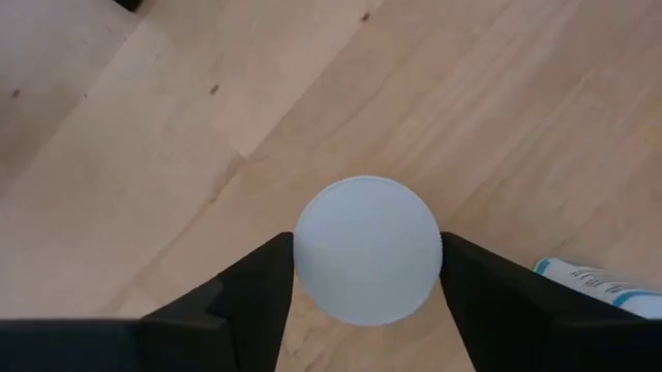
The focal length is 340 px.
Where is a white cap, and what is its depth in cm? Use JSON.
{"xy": [366, 236], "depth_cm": 9.7}
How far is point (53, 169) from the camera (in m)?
0.18
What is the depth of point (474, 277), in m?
0.08
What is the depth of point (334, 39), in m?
0.16
